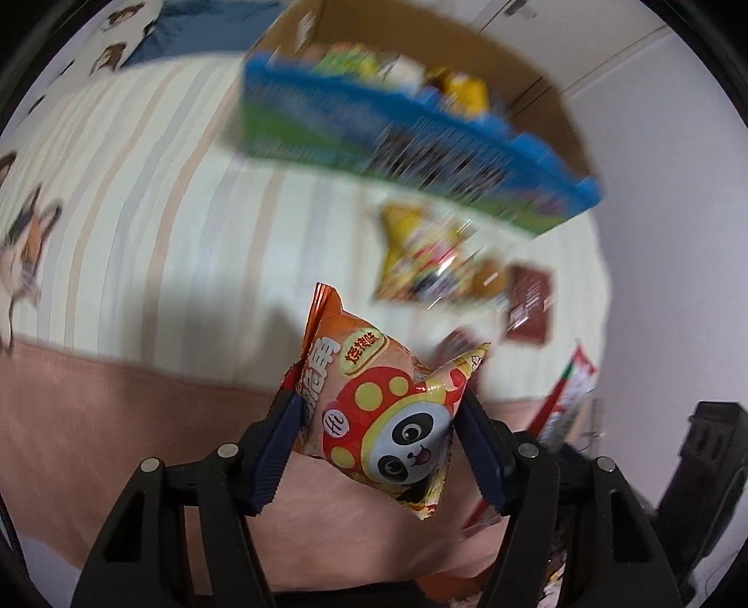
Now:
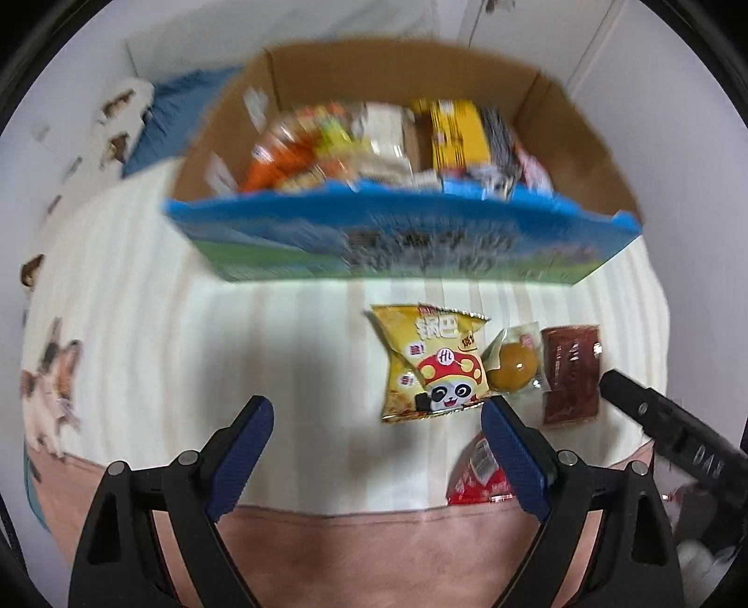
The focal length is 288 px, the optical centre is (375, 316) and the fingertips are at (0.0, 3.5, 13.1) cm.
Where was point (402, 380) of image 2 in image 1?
[394, 270]
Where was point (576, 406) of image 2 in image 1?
[528, 331]
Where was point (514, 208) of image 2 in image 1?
[513, 150]
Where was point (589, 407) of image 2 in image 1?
[538, 337]
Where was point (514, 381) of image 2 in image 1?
[485, 291]
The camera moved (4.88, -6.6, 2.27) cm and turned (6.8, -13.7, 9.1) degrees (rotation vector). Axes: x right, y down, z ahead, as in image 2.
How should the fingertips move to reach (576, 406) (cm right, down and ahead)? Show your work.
Match in image 1: (528, 331)
Lens distortion: too large to triangulate
Depth by eye ≈ 19.7 cm
Right of the camera ≈ 17.5 cm
Down from the camera ≈ 7.8 cm
Offset = (right, down, depth) − fingertips = (17.5, 7.8, 19.7) − (0.0, 3.5, 13.1) = (17.5, 4.3, 6.6) cm
Would the fingertips close on that exact spot? no
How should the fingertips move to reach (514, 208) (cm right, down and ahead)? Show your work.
Match in image 1: (513, 150)
Lens distortion: too large to triangulate
Depth by eye ≈ 12.9 cm
Right of the camera ≈ 7.2 cm
Down from the camera ≈ -5.6 cm
Offset = (right, down, depth) − fingertips = (7.2, -5.6, 12.9) − (0.0, 3.5, 13.1) = (7.2, -9.1, -0.2) cm
Would the fingertips close on that exact spot? no
